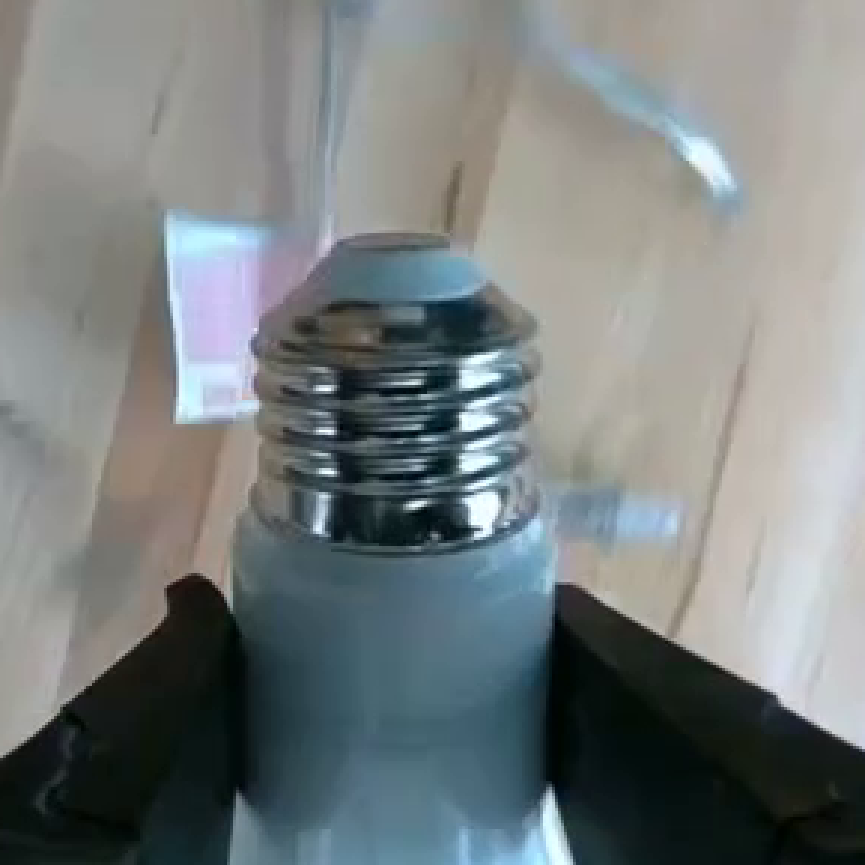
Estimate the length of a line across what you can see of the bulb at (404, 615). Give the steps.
Real span ≈ 2.9 cm
Edge pixels: (237, 615), (550, 615)
Span in pixels = 550 − 237 = 313 px
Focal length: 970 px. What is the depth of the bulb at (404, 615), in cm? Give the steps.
Depth = focal length × real span / span in pixels = 970 × 2.9 / 313 = 9.0 cm
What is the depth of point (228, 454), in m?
0.271
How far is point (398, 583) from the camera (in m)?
0.082
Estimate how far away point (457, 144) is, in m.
0.267
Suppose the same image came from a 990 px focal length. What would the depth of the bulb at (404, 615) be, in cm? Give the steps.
Depth = focal length × real span / span in pixels = 990 × 2.9 / 313 = 9.2 cm
